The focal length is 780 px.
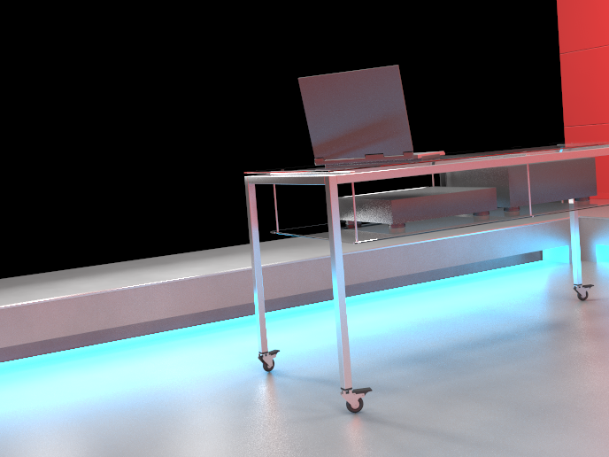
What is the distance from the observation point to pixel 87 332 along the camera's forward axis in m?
3.29

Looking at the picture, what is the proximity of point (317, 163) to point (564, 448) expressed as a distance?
3.64 ft

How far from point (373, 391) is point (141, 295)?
46.2 inches

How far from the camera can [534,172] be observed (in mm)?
2754

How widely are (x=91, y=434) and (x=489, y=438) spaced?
1.09 meters

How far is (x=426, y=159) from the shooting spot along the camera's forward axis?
2431 millimetres

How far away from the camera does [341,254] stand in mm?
2195

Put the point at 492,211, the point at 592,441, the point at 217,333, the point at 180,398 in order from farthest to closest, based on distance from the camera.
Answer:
the point at 217,333 → the point at 492,211 → the point at 180,398 → the point at 592,441

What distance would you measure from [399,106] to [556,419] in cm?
96

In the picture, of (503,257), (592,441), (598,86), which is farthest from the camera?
(598,86)

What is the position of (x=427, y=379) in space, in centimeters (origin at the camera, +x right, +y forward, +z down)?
(39, 251, 47)

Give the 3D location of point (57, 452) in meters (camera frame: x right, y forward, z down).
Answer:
(-0.66, 2.12, 0.60)

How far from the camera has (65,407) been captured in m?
2.49

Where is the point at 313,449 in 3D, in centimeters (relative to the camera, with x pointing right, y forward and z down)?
(2, 201, 56)

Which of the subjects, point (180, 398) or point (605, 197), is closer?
point (180, 398)

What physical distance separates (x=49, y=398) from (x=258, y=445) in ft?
2.96

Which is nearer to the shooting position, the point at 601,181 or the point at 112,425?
the point at 112,425

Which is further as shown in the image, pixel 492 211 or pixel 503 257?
pixel 503 257

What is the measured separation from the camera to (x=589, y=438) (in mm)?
1951

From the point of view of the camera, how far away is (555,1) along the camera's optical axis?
5339 mm

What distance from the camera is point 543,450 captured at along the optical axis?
6.24ft

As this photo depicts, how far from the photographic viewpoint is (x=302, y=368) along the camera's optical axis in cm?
273

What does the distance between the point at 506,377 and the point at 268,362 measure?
2.57 ft
